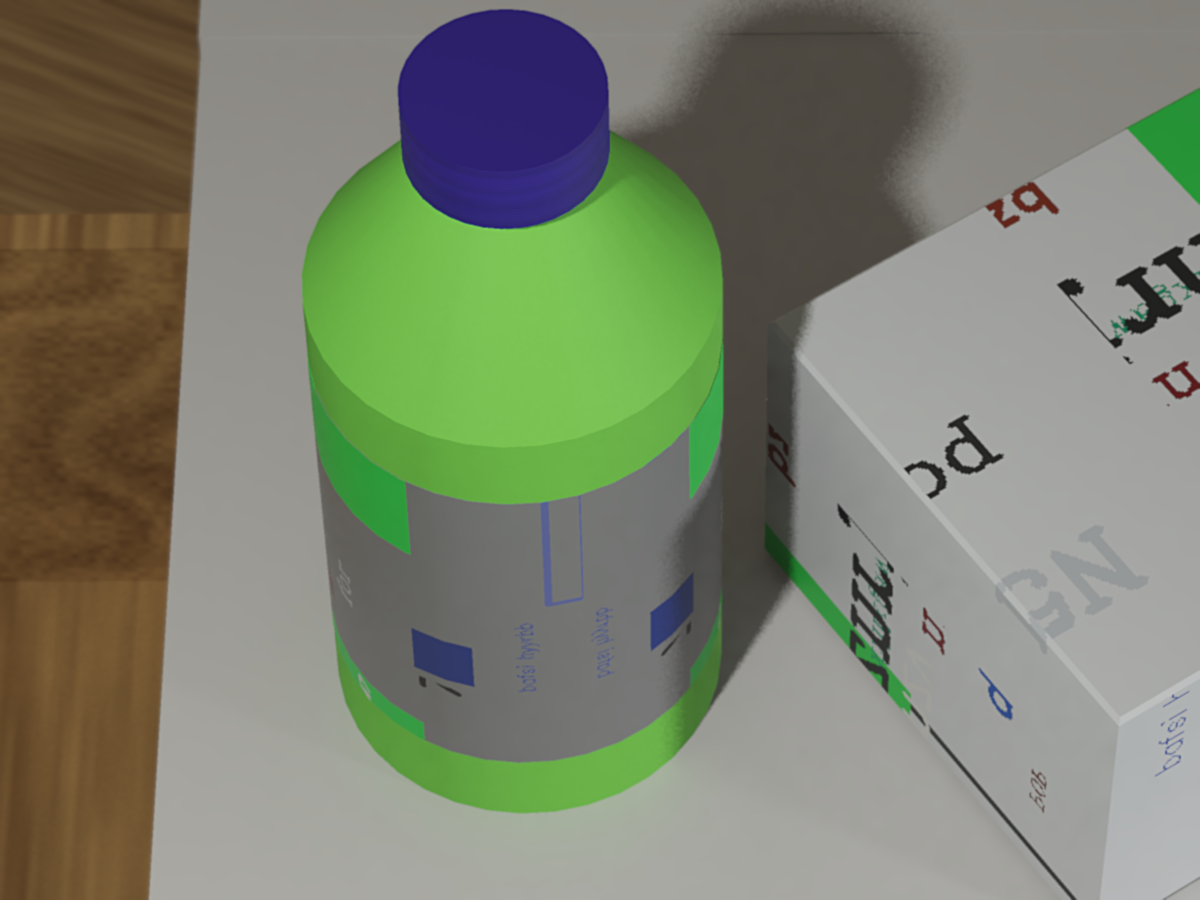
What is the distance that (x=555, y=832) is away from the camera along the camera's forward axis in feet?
2.87

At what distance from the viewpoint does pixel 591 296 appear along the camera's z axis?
0.79m

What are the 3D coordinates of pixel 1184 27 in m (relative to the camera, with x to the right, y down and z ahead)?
(0.103, -0.074, 0.970)

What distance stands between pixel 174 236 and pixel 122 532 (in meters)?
0.09

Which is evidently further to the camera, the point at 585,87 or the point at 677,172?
the point at 677,172

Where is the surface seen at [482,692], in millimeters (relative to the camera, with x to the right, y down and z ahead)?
(-18, 37, 850)

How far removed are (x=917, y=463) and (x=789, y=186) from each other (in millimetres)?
123

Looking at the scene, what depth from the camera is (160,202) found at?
1.35 meters

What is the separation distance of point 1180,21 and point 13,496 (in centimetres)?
24.7

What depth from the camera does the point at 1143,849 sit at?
0.85 metres

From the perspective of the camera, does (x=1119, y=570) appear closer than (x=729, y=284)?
Yes

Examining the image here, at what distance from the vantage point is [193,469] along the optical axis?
91.8 centimetres

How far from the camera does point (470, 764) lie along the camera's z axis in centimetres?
86.8

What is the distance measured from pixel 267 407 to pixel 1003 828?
14.7 cm

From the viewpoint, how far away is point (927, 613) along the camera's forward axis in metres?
0.86

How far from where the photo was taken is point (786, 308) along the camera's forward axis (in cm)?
93.6

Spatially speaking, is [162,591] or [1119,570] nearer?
[1119,570]
